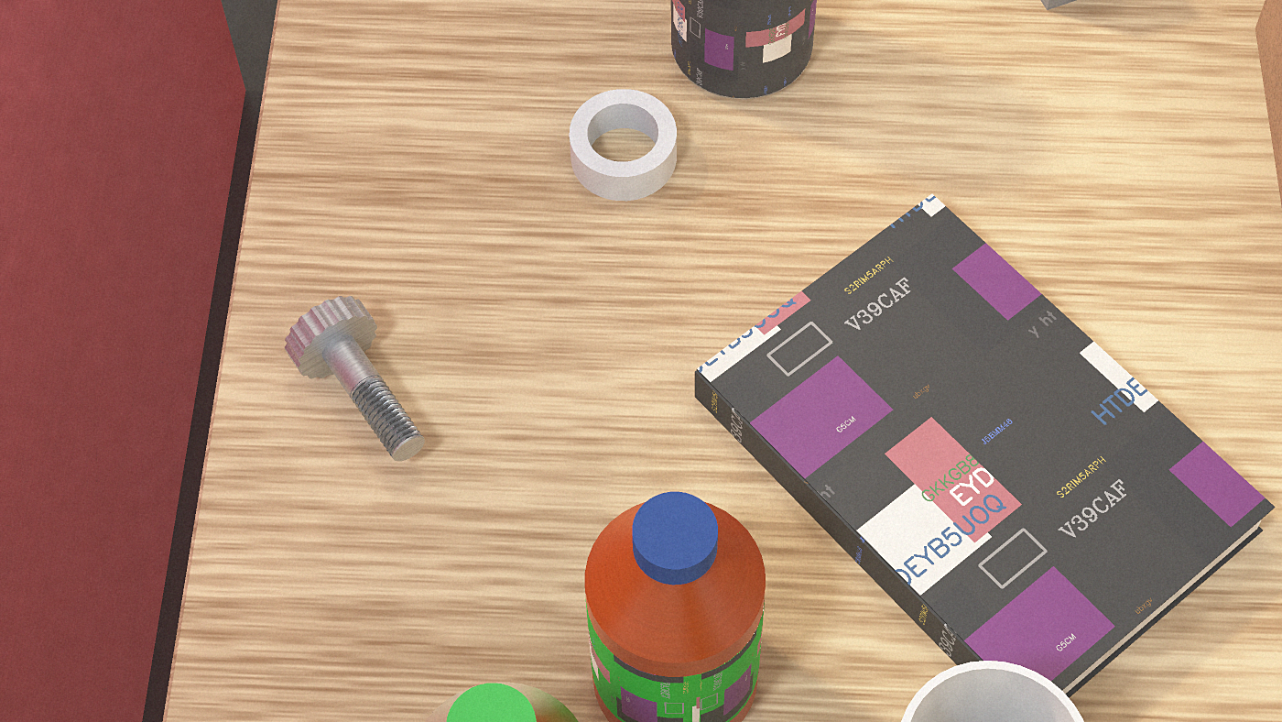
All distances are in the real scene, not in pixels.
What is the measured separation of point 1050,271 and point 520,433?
24.5cm

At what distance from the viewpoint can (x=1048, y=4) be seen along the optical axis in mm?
1065

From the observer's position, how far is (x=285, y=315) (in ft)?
3.251

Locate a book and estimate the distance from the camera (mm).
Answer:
(980, 453), 927 mm

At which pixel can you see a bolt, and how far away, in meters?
[343, 356], 0.949 meters

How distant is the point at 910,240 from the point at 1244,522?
185mm

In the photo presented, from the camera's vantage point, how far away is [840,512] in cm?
91.5

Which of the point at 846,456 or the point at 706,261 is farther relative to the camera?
the point at 706,261

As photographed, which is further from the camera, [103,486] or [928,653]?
[103,486]

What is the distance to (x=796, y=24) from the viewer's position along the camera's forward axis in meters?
1.006

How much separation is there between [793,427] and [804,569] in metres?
0.058

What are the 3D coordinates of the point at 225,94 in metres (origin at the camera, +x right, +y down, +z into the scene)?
(-0.330, -0.212, 1.802)

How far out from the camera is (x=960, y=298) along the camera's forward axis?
96.4 centimetres

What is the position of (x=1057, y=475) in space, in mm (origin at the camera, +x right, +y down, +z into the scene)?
(169, 46, 922)

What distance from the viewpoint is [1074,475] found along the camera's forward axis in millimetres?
922

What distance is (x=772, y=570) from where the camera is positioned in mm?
927

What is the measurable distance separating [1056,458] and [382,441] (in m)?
0.277

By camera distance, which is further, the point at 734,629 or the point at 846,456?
the point at 846,456

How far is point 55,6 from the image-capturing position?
134.1 centimetres
